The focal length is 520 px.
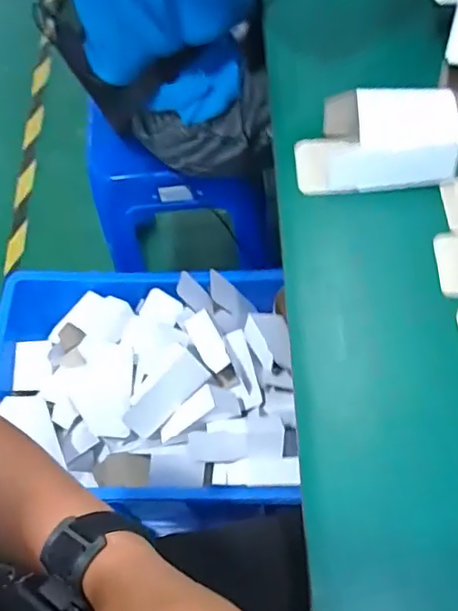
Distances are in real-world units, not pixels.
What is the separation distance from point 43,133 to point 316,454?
1.699 metres

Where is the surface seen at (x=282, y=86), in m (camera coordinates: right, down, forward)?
(0.065, -0.234, 0.672)

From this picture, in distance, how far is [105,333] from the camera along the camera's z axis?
919 millimetres

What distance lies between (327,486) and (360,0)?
0.527 metres

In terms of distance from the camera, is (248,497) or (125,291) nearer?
(248,497)

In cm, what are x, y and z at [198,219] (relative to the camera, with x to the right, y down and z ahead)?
(-7.7, -21.0, 156.2)

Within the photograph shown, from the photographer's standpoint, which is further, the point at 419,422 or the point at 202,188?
the point at 202,188

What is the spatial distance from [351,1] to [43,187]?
1302 mm

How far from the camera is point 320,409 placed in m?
0.415

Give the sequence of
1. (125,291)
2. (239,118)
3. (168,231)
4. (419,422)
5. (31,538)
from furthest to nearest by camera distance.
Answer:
(168,231) > (125,291) > (239,118) > (419,422) > (31,538)

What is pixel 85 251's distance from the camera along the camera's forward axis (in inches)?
68.12

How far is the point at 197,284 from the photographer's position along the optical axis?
942 mm

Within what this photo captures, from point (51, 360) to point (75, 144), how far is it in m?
1.016

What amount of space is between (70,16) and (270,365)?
57.7 cm

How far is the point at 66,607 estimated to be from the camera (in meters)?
0.280

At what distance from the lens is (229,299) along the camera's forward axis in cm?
93.9

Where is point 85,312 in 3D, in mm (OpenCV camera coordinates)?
(-248, 25, 975)

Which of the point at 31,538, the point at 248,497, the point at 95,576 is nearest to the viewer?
the point at 95,576

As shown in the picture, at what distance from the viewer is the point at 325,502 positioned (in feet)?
1.351

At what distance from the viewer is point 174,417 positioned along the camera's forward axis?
80.9 centimetres

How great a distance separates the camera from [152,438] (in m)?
0.815

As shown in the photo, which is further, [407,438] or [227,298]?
[227,298]
